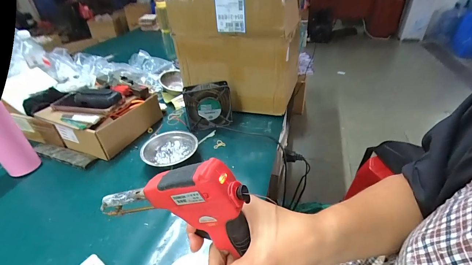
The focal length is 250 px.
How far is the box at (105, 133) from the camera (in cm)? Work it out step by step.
Edge pixels: (35, 116), (158, 101)
Physical size ≈ 33.4 cm
Size in pixels = sqrt((158 - 35)^2 + (116 - 101)^2) = 124 px
Distance = focal length * physical size / size in pixels = 250 * 33.4 / 124 = 67.3 cm
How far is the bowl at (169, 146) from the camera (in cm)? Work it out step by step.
Edge pixels: (140, 158), (197, 139)
Physical size ≈ 14.2 cm
Size in pixels = sqrt((197 - 140)^2 + (158 - 139)^2) = 60 px
Distance = focal length * physical size / size in pixels = 250 * 14.2 / 60 = 59.2 cm
